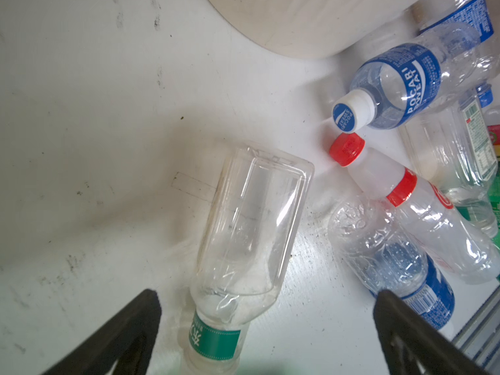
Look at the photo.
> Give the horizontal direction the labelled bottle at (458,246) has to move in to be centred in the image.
left
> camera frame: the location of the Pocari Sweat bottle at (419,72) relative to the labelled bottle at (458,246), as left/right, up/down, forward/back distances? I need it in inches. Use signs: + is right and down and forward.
(-2.3, -5.6, -1.2)
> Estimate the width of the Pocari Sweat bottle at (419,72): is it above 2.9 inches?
No.
